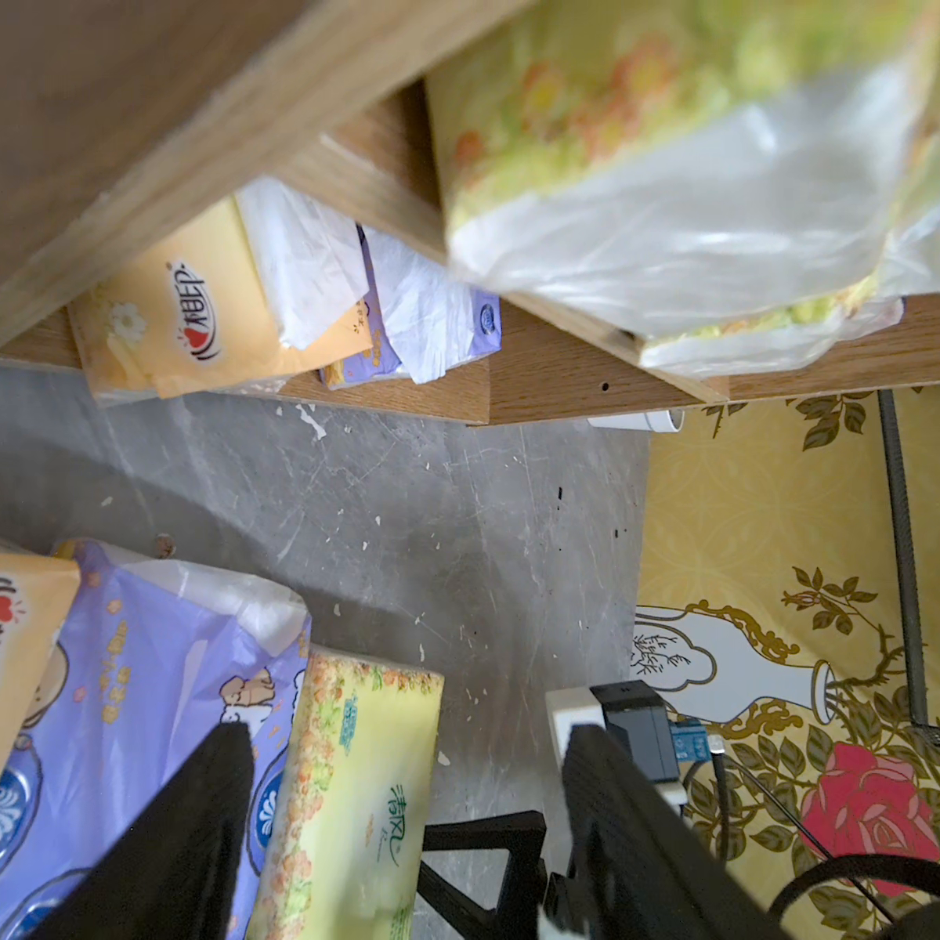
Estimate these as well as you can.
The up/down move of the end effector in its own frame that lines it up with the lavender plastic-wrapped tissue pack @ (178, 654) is 4.1 centimeters down.
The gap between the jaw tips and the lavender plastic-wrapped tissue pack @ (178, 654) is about 10.2 centimeters.
